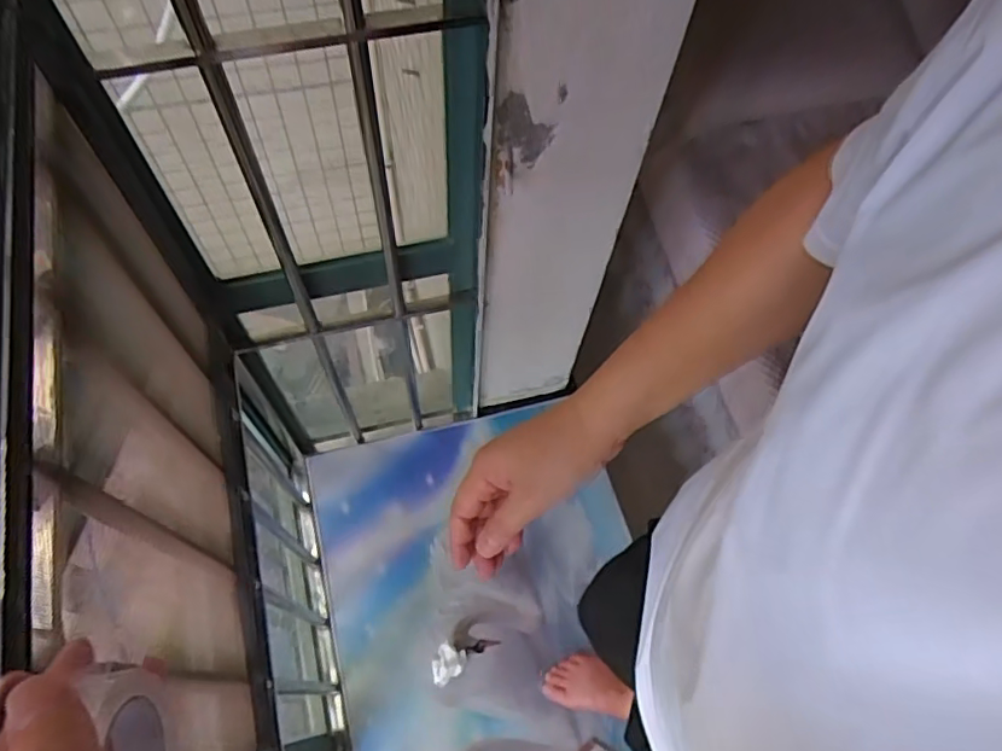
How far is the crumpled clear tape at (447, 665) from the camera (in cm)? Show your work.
Endpoints: (455, 648), (436, 686)
Physical size: about 7.8 cm
Size in pixels = sqrt((455 - 436)^2 + (686 - 648)^2) = 42 px
Focal length: about 680 px
Distance = focal length * physical size / size in pixels = 680 * 7.8 / 42 = 126.3 cm
